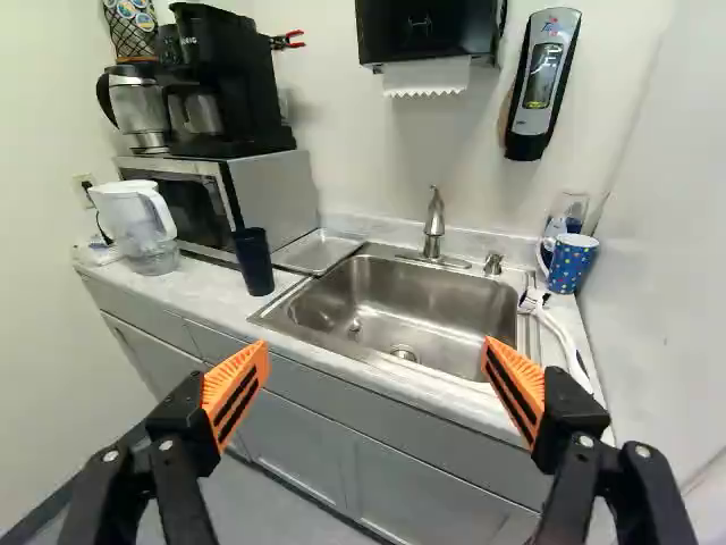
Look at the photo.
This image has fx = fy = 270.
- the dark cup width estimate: 7 centimeters
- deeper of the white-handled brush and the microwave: The microwave
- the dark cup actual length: 17 centimeters
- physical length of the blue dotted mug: 15 centimeters
